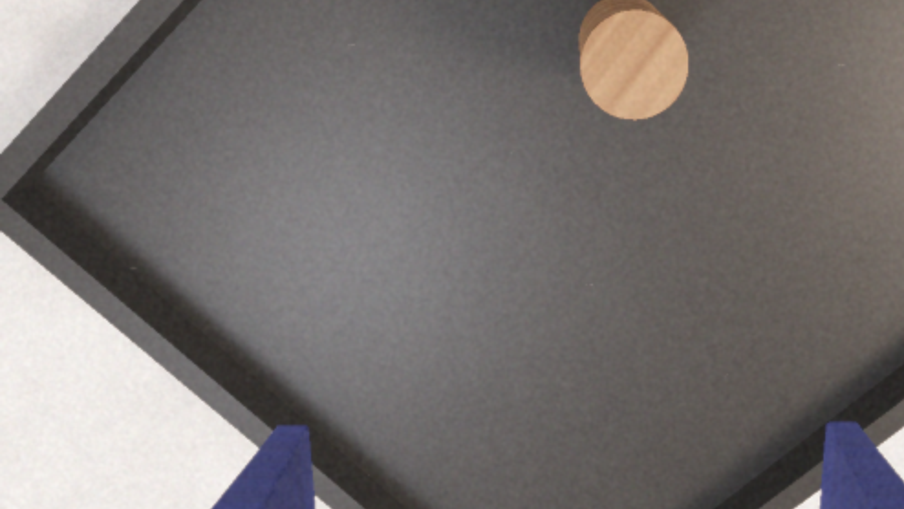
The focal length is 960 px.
> How far should the end effector advance along its axis to be level with the tray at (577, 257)?
1) 0.078 meters
2) 0.168 meters
2)
> Please state the horizontal and vertical adjustment that aligns the gripper's axis with pixel (516, 160).
left 0.015 meters; up 0.013 meters
> how much left or right till im lined up with the tray
right 0.003 meters
